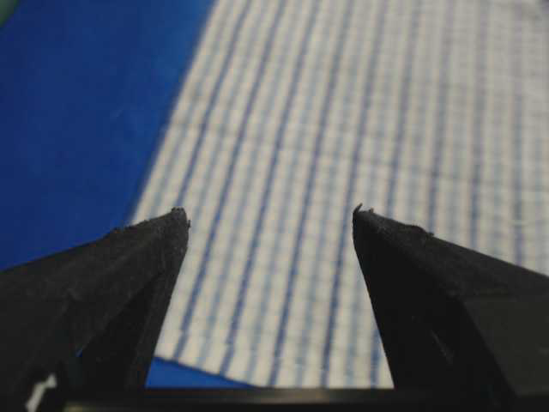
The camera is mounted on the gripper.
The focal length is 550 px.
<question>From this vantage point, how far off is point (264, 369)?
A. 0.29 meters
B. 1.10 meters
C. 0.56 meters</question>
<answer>A</answer>
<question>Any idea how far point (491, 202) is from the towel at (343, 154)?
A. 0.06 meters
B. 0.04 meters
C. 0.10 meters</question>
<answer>C</answer>
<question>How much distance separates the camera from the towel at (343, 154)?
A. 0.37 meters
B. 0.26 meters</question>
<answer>A</answer>
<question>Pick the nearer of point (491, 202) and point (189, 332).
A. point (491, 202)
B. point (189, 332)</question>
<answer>B</answer>
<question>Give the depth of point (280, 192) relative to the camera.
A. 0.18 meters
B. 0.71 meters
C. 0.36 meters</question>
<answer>C</answer>
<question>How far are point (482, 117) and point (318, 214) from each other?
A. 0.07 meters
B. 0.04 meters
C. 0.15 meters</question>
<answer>C</answer>
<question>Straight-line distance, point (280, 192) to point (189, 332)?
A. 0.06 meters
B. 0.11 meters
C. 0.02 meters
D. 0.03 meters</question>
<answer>B</answer>
